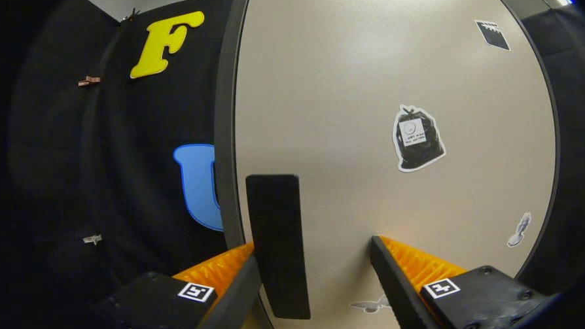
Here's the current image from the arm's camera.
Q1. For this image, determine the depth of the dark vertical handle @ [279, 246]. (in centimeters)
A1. 12.0 centimeters.

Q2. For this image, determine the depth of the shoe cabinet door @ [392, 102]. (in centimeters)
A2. 14.0 centimeters.

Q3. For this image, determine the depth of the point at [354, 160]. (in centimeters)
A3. 14.5 centimeters.

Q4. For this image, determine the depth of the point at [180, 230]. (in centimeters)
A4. 57.8 centimeters.

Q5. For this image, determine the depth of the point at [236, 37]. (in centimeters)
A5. 14.3 centimeters.

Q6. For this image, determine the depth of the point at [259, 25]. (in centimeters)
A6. 14.2 centimeters.

